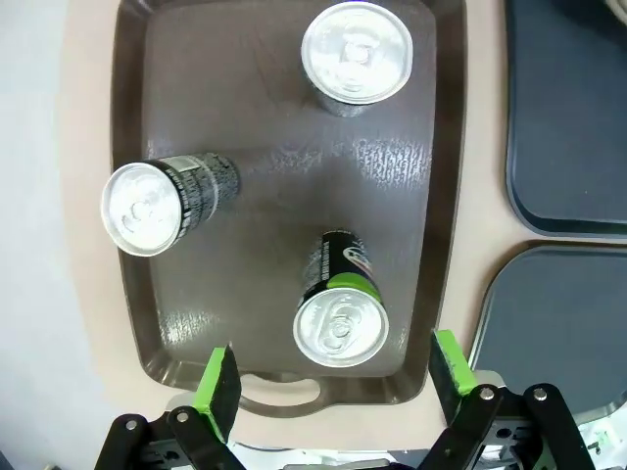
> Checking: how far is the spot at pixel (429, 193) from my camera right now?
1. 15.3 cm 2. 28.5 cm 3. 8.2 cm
2
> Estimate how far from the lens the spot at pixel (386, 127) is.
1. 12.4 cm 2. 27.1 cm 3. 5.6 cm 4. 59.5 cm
2
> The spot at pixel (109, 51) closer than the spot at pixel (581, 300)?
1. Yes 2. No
1
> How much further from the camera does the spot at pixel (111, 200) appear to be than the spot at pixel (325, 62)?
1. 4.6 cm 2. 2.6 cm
2
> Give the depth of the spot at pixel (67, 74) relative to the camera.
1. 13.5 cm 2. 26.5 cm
2
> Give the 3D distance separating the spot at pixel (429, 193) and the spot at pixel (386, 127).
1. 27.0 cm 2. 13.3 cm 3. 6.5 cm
3
